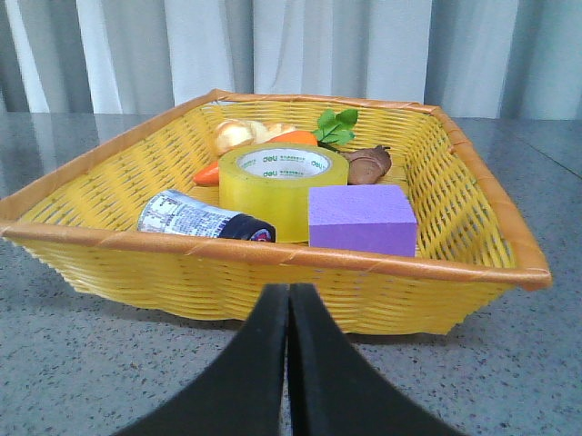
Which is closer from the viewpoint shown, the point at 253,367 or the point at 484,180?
the point at 253,367

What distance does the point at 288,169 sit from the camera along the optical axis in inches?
16.44

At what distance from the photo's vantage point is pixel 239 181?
341mm

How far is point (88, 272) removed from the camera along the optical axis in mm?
250

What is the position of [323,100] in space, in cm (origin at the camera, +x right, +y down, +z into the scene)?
(4.3, -13.3, 55.4)

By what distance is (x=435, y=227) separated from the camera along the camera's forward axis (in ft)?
1.121

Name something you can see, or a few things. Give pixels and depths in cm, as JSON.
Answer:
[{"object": "yellow basket", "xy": [436, 176], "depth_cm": 40.2}, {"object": "yellow tape", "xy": [283, 188], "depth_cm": 32.9}, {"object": "purple block", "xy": [362, 220], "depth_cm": 25.8}]

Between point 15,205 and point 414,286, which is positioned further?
point 15,205

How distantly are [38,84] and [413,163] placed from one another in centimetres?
59.5

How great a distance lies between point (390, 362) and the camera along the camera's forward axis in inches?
9.93

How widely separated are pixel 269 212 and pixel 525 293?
187mm

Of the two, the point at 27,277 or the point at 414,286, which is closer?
the point at 414,286

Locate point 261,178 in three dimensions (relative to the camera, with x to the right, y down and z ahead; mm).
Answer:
(-20, -22, 342)

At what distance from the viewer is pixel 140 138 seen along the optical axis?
39.0 centimetres

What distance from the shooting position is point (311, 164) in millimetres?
403

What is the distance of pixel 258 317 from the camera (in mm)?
93

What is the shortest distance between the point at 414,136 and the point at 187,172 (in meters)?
0.268

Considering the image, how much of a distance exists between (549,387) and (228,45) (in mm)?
618
